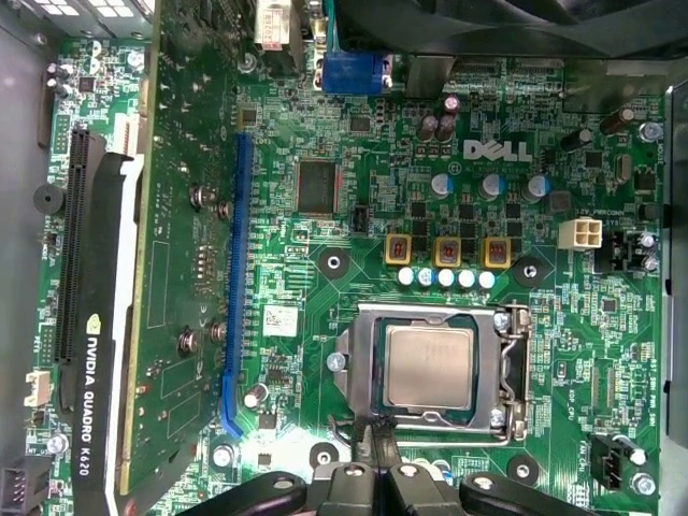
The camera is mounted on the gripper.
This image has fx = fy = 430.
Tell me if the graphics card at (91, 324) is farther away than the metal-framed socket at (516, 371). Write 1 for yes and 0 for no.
0

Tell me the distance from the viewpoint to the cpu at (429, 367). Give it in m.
I'd say 0.157 m.

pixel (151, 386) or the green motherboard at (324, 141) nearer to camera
The closer one is pixel (151, 386).

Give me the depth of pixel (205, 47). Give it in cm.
12.4 cm.

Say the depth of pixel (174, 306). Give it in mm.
Roughly 112 mm.

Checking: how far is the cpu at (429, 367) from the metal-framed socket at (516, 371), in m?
Estimated: 0.034 m.

